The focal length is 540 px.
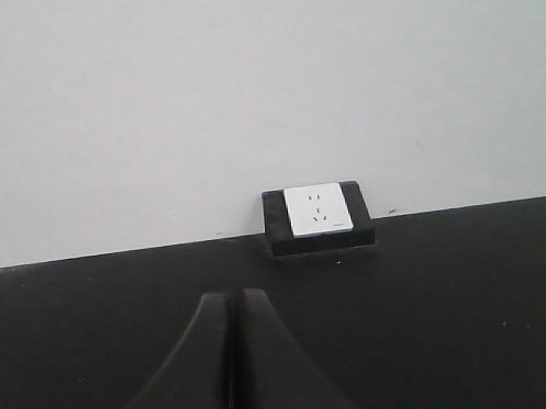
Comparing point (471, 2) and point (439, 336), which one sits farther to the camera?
point (471, 2)

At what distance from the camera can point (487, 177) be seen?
87.6 cm

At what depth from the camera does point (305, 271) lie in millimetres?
719

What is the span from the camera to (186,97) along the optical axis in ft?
2.499

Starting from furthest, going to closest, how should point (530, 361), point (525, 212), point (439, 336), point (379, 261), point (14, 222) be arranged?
point (525, 212)
point (14, 222)
point (379, 261)
point (439, 336)
point (530, 361)

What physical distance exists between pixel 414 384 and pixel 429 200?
423 mm

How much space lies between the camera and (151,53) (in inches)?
28.89

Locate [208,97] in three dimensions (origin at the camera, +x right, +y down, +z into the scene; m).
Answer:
(-0.093, -0.154, 0.767)

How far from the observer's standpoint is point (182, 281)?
720mm

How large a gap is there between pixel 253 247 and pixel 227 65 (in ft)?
0.873

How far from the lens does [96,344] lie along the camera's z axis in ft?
1.953

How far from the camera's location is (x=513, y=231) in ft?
2.577

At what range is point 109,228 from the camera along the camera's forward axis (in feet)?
2.660

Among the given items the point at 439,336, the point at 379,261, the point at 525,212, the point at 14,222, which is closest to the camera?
the point at 439,336

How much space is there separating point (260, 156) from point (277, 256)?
6.03 inches

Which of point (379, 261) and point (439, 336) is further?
point (379, 261)

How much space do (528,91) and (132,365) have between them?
26.86 inches

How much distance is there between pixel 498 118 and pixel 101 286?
63.0 cm

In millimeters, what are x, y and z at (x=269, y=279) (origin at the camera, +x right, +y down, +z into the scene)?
(-5, 97, 707)

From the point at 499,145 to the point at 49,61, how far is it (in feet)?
2.206

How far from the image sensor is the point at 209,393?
77 mm

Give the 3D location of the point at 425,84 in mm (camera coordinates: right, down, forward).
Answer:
(222, -175, 808)

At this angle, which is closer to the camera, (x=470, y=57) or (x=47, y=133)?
(x=47, y=133)
